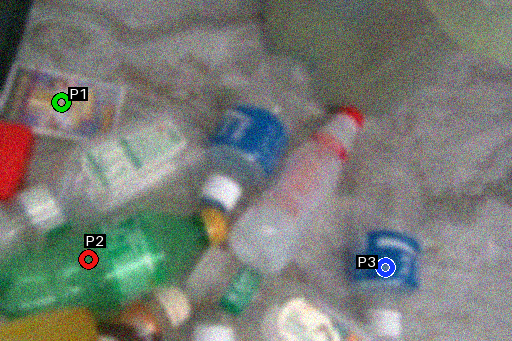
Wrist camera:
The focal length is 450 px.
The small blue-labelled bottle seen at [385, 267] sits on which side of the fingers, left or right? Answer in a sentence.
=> The lateral correction needed for the small blue-labelled bottle seen at [385, 267] is to the right.
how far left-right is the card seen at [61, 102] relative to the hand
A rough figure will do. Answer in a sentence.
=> Laterally, the card seen at [61, 102] lies away from the gripper tips by 22 centimetres to the left.
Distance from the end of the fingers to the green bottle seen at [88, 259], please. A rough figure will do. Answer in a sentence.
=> The distance separating the green bottle seen at [88, 259] from the fingertips is 26 centimetres.
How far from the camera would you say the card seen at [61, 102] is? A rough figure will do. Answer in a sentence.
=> The depth of the card seen at [61, 102] is 37 centimetres.
